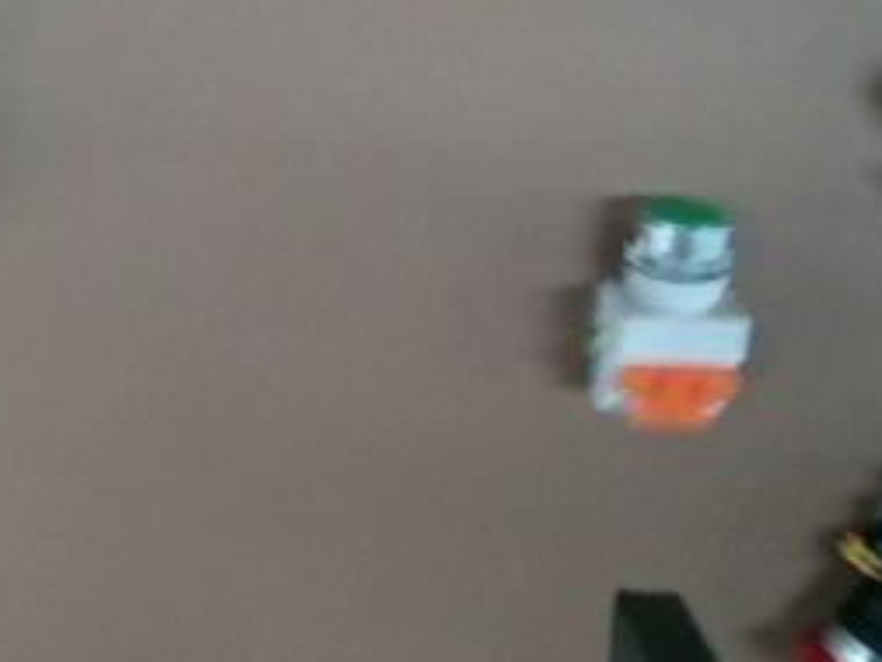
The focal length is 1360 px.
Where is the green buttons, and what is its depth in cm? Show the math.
Pixel: (670, 313)
Edge pixels: (668, 197), (668, 425)
Apparent span = 425 - 197 = 228 px
Real span: about 6.6 cm
Depth = focal length * real span / apparent span = 1360 * 6.6 / 228 = 39.4 cm
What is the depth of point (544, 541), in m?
0.440
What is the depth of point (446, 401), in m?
0.425
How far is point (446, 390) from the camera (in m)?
0.424
